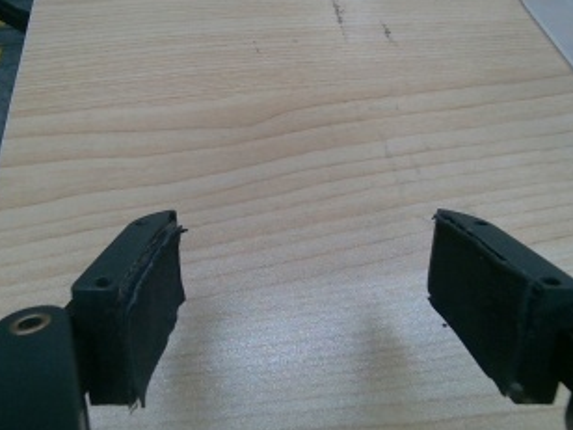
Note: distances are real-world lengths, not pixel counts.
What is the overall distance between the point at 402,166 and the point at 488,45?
9.0 centimetres

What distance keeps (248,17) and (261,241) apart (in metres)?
0.124

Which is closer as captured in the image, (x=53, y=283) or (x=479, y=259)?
(x=479, y=259)

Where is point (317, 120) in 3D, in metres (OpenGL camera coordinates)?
(0.012, 0.039, -0.169)

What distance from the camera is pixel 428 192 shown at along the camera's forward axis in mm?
154

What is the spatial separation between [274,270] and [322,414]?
0.045 meters

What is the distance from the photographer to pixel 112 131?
0.161 meters

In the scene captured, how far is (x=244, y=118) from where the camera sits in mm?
168

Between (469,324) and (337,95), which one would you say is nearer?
(469,324)

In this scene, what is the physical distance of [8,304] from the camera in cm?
12.3

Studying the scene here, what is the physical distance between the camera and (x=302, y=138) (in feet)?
0.537

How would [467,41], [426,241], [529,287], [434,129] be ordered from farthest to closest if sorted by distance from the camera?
1. [467,41]
2. [434,129]
3. [426,241]
4. [529,287]

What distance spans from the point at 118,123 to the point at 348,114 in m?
0.096

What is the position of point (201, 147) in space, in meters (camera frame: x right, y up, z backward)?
(-0.034, 0.027, -0.159)

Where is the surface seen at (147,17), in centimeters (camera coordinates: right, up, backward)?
(-7.0, 9.9, -19.8)

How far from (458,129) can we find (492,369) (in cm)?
11.5

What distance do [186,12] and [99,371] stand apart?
18.7 centimetres

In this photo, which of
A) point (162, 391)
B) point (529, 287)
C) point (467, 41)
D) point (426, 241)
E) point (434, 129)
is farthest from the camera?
point (467, 41)

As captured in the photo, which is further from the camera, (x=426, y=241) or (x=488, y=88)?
(x=488, y=88)

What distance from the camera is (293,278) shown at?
134 millimetres

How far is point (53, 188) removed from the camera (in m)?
0.146

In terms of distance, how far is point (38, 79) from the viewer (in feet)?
0.568

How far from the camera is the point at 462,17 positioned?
20.9 centimetres
